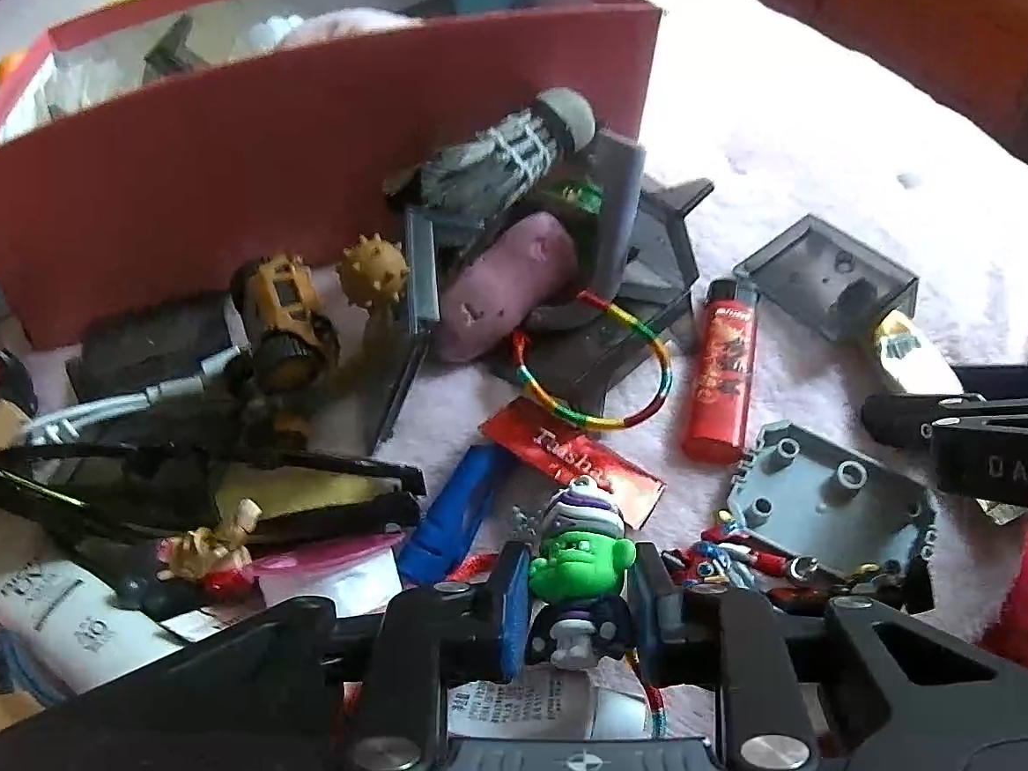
Sweeping upward from the bottom border of the picture, would the white tube at 68,610 be reached after the red packet at 579,460?
no
Which side of the white tube at 68,610, right or left, should a spoon go if it must sit between the white tube at 68,610 and the red lighter at 721,372 in the picture?
right
Which way should the camera pan to push the white tube at 68,610 further from the centre of the view, right or left?
right
